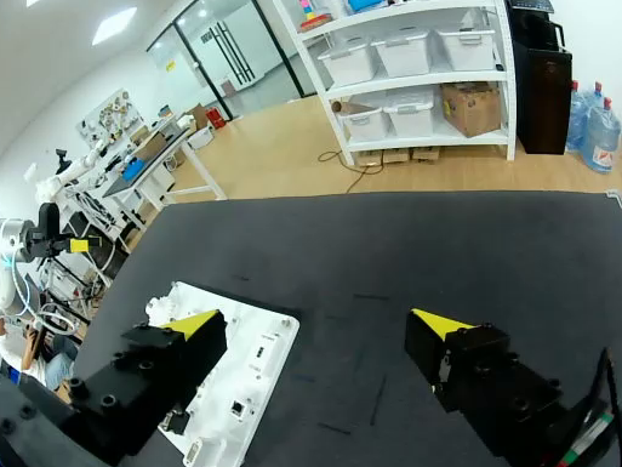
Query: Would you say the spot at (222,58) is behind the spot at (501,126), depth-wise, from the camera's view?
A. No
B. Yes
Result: B. Yes
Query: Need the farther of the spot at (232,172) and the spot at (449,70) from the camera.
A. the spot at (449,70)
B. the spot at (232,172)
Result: B. the spot at (232,172)
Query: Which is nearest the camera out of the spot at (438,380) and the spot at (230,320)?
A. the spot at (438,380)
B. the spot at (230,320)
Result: A. the spot at (438,380)
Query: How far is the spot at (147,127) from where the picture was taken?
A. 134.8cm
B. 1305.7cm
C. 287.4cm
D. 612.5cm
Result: C. 287.4cm
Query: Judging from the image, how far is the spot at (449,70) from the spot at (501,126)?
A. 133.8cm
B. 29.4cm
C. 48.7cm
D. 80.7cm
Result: C. 48.7cm
